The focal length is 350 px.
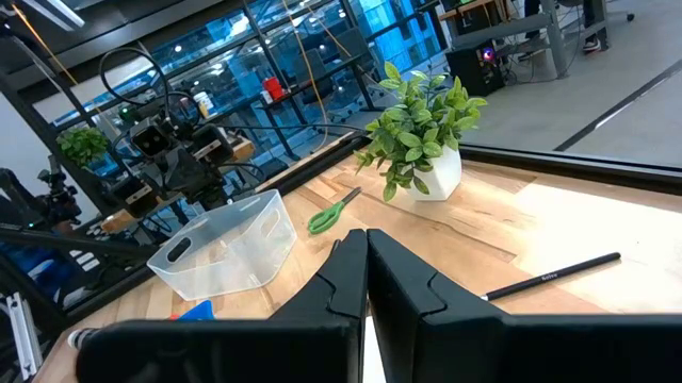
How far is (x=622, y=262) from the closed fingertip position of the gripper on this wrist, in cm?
26.2

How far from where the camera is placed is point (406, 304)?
0.229ft

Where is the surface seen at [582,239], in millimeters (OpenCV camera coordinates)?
(213, 45, 301)

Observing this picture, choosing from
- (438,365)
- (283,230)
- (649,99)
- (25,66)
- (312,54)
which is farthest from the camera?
(312,54)

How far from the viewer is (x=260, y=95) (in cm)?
387.6

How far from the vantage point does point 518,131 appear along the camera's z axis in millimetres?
2456

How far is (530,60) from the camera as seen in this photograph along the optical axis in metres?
3.14

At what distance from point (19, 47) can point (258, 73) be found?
1991mm

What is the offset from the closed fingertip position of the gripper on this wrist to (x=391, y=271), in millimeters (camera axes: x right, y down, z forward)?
(1, 0, -30)

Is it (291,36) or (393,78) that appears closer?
(393,78)

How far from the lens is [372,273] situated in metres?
0.09

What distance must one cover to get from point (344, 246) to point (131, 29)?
3.92 m

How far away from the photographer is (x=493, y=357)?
4.0 centimetres

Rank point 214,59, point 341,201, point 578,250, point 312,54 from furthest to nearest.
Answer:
point 312,54, point 214,59, point 341,201, point 578,250

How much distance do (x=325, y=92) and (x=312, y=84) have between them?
0.19m

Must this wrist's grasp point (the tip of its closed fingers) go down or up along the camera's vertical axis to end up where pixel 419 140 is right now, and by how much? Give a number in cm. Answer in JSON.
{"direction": "up", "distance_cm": 7.3}

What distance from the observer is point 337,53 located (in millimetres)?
4148

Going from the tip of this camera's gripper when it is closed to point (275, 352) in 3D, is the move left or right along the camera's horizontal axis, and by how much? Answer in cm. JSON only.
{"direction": "left", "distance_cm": 1.7}

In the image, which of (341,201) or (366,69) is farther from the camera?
(366,69)

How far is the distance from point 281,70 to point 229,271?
3.79 metres

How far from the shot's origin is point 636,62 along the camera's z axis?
253.5 cm

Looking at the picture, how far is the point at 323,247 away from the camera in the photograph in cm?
49.4

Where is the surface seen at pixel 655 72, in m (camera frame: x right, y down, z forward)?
(2.100, -0.770, 2.280)

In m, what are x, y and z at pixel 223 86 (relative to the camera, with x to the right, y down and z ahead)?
(-1.241, -1.090, 3.690)

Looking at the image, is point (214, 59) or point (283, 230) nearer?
point (283, 230)

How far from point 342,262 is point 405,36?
4660mm

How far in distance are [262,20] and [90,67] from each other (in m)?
1.72
